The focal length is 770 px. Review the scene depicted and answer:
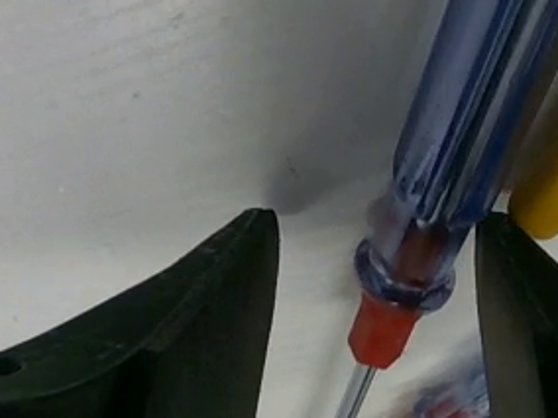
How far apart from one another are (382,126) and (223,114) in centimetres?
2.9

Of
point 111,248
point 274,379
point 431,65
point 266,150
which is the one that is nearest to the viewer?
point 431,65

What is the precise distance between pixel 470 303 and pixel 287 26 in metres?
0.076

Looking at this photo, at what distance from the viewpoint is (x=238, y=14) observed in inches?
4.97

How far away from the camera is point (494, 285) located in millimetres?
118

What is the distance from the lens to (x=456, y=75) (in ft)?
0.383

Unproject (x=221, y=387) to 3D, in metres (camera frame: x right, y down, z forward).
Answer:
(-0.008, 0.025, 0.113)

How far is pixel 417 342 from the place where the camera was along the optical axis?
0.581 ft

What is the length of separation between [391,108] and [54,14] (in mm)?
59

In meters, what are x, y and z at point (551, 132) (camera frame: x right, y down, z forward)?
(0.048, -0.013, 0.131)

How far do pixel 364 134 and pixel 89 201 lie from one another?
0.186ft

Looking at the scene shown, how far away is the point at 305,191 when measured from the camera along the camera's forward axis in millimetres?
150

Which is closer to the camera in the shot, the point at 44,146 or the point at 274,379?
the point at 44,146

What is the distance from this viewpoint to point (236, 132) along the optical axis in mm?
142

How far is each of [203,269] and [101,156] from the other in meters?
0.047

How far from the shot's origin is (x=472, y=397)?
0.589 ft

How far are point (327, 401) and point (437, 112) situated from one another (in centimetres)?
9.8

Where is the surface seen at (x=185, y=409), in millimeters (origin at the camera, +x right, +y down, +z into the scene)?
(-11, 24, 97)

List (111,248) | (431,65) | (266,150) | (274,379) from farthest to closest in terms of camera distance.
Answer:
(274,379) > (111,248) > (266,150) > (431,65)

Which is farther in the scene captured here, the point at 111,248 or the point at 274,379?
the point at 274,379

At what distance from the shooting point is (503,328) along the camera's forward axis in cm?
10.8

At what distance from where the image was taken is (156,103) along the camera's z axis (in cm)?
14.0

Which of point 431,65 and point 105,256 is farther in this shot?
point 105,256
